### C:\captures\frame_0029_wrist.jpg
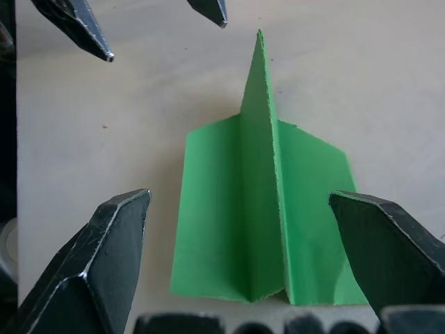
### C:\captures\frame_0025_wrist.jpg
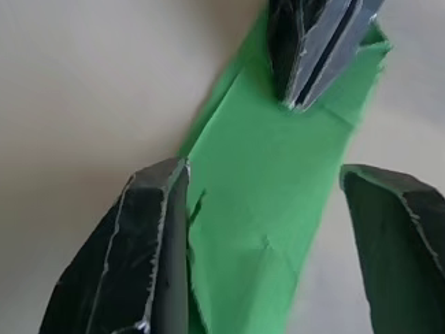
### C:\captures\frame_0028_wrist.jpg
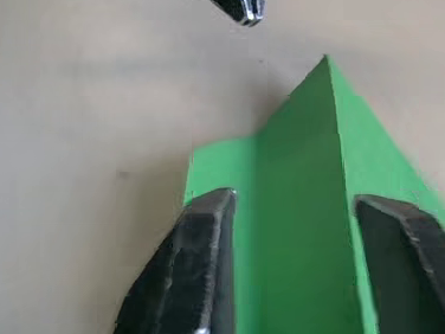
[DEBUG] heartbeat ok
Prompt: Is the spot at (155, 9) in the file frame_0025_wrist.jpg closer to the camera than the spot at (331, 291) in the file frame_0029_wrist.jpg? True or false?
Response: false

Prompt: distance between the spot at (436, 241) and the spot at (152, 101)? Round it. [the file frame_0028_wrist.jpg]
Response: 6 in

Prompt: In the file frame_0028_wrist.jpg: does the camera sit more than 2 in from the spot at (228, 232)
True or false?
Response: true

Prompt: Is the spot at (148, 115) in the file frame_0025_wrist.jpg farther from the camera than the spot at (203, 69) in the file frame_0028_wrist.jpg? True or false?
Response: false

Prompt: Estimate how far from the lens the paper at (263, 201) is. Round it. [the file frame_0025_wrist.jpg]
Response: 5 in

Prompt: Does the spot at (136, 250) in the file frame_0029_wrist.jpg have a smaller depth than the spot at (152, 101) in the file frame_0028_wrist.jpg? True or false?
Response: true

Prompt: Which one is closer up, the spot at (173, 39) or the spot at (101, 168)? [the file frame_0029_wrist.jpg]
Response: the spot at (101, 168)

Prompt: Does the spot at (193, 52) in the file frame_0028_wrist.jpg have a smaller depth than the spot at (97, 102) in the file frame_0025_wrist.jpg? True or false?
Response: false

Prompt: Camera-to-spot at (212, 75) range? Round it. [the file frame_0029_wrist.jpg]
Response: 8 in

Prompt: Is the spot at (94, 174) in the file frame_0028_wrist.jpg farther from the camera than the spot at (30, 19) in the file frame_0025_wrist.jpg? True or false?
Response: true

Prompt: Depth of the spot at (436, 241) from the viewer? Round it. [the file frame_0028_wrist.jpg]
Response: 3 in

